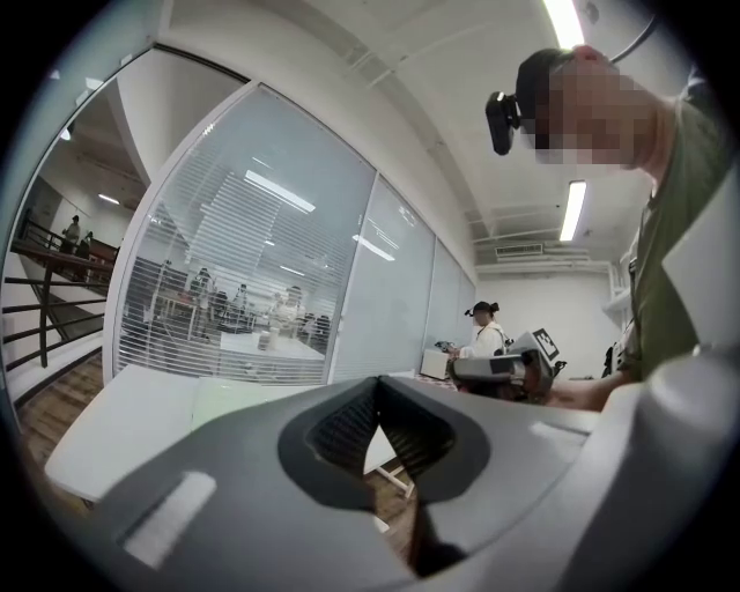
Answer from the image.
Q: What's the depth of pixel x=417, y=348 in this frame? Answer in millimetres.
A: 1655 mm.
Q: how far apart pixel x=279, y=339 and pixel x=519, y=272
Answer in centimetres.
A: 412 cm.
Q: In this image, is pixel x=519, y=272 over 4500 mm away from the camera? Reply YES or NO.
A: NO.
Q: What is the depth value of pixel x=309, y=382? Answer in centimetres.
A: 88 cm.
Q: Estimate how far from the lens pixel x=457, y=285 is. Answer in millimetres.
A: 2493 mm.
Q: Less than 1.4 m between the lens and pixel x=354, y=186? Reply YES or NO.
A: YES.
